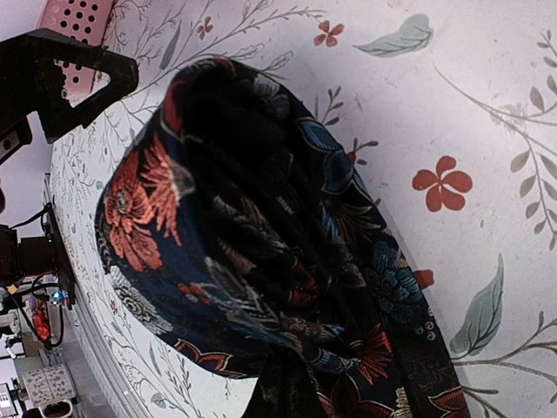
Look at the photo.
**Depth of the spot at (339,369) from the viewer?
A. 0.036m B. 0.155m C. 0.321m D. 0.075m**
D. 0.075m

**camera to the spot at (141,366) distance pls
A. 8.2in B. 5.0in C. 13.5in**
A. 8.2in

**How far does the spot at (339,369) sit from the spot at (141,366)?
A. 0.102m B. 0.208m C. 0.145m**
B. 0.208m

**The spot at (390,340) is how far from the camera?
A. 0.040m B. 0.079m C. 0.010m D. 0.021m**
B. 0.079m

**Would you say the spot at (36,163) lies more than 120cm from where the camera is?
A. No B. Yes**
A. No

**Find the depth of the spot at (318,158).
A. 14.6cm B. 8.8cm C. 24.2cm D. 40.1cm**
B. 8.8cm

